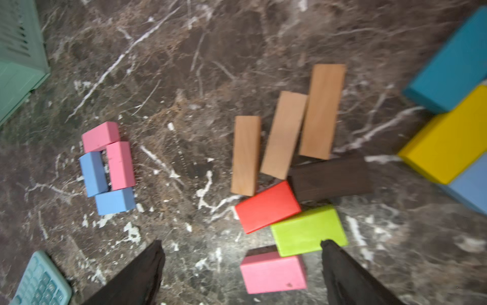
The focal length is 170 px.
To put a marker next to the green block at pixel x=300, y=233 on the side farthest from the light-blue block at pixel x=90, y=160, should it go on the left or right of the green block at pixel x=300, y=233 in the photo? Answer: Right.
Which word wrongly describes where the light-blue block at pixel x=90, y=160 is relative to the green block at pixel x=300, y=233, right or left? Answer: Right.
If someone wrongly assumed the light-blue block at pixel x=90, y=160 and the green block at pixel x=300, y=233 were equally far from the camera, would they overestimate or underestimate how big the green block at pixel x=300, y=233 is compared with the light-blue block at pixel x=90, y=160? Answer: Overestimate.
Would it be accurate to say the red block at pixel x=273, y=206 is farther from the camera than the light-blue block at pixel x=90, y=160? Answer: No.
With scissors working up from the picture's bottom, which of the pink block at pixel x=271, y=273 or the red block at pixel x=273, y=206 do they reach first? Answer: The pink block.
